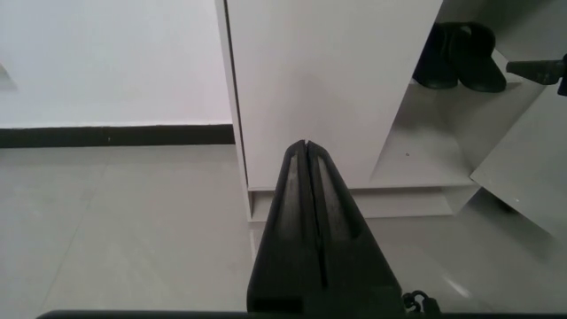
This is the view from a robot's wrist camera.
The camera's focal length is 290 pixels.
(1) From where the camera is, is the surface at (x=253, y=17) the more distant one compared to the surface at (x=515, y=299)? (yes/no)
Solution: no
(2) distance from camera to the surface at (x=510, y=36)?
Solution: 0.450 metres
(3) Depth-wise, the surface at (x=481, y=303) or the surface at (x=139, y=183): which comes first?
Solution: the surface at (x=481, y=303)
